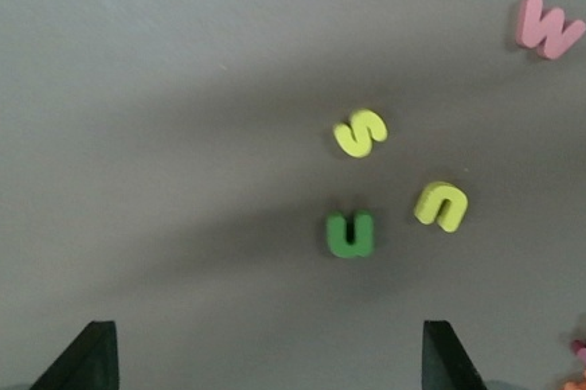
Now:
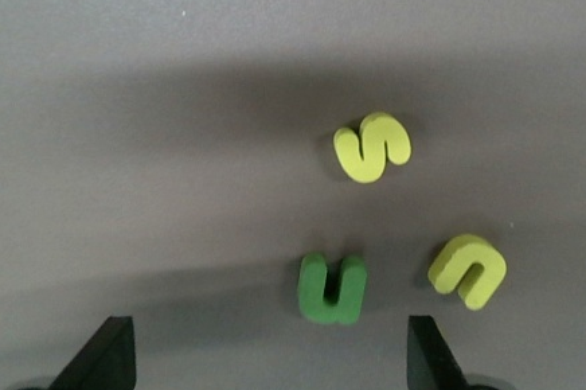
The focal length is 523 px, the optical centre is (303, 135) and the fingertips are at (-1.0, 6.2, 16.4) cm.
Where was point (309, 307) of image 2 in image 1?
[337, 248]
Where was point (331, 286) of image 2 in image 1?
[350, 232]
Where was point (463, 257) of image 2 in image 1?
[436, 197]
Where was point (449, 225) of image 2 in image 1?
[423, 175]
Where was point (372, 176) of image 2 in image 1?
[365, 152]
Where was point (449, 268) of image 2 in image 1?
[428, 206]
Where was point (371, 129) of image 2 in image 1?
[357, 121]
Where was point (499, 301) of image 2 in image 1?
[466, 224]
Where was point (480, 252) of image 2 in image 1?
[447, 191]
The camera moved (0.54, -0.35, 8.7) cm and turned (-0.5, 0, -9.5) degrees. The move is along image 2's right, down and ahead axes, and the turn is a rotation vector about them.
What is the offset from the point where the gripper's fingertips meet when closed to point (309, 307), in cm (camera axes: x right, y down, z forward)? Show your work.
Match in image 1: (337, 248)
Lens distortion: small
Corrected for the turn = (337, 248) rotated by (0.5, 0, 9.5) degrees = (318, 247)
Shift in y = 247 − 307 = -60 px
Pixels from centre = 247 − 135 = 112 px
Depth = (focal length × move down − pixels from centre × move ahead) ÷ shift = (523 × (-0.35) − 112 × 8.7) ÷ (-60) = (-183.05 − 974.4) ÷ (-60) = -1157.45 ÷ (-60) = 19.3 cm
Right of the camera = (x − centre x) × depth ÷ focal length = (309 − 303) × 19.3 ÷ 523 = 0.2 cm
Down from the camera = (y − centre y) × depth ÷ focal length = (307 − 135) × 19.3 ÷ 523 = 6.3 cm
Offset = (right, down, depth) − fingertips = (0.2, 6.3, 19.3) − (-1.0, 6.2, 16.4) = (1.2, 0.1, 2.9) cm
Would the fingertips close on that exact spot? no
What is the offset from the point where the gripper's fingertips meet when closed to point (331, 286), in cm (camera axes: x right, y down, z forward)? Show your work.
Match in image 1: (350, 232)
Lens distortion: small
Corrected for the turn = (350, 232) rotated by (0.5, 0, 9.5) degrees = (334, 234)
Shift in y = 234 − 286 = -52 px
Pixels from centre = 234 − 135 = 99 px
Depth = (focal length × move down − pixels from centre × move ahead) ÷ shift = (523 × (-0.35) − 99 × 8.7) ÷ (-52) = (-183.05 − 861.3) ÷ (-52) = -1044.35 ÷ (-52) = 20.1 cm
Right of the camera = (x − centre x) × depth ÷ focal length = (331 − 303) × 20.1 ÷ 523 = 1.1 cm
Down from the camera = (y − centre y) × depth ÷ focal length = (286 − 135) × 20.1 ÷ 523 = 5.8 cm
Offset = (right, down, depth) − fingertips = (1.1, 5.8, 20.1) − (-1.0, 6.2, 16.4) = (2.1, -0.4, 3.7) cm
Would the fingertips close on that exact spot? no
